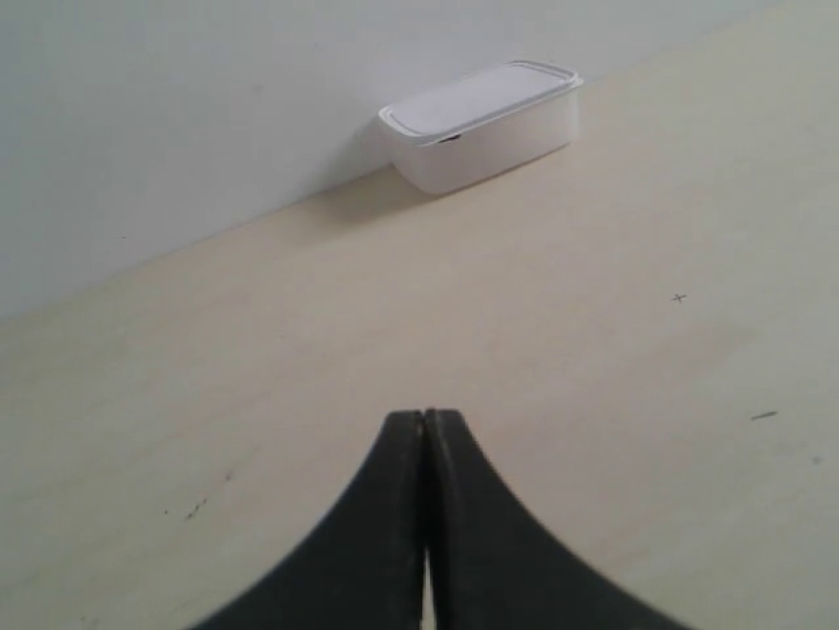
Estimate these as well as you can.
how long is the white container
18.8 cm.
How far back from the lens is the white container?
58.5 cm.
